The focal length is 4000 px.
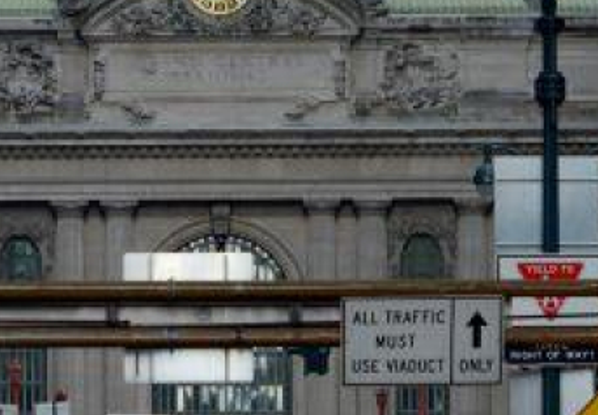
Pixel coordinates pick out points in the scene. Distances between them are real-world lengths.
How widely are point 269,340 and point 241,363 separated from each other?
119 inches

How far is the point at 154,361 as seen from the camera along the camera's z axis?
1792 inches

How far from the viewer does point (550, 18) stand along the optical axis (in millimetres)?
48518

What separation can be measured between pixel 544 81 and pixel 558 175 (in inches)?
59.6

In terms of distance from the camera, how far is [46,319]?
45.3 metres

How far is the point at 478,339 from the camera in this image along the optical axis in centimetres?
4471

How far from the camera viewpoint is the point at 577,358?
4551cm

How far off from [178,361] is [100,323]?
1.04 meters

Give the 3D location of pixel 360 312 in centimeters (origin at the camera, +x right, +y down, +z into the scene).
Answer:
(68, 118, 4454)

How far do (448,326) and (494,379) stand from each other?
33.0 inches

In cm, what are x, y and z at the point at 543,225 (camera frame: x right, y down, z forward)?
(297, 22, 4877)

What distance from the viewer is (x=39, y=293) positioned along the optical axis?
4398 centimetres

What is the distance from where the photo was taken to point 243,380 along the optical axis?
4760 cm

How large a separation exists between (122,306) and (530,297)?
15.1 feet

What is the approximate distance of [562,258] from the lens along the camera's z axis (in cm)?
4614

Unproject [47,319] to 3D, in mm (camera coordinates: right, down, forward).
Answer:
(-2838, 1271, 45137)

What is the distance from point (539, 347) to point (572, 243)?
4.00 meters

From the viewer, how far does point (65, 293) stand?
4399cm
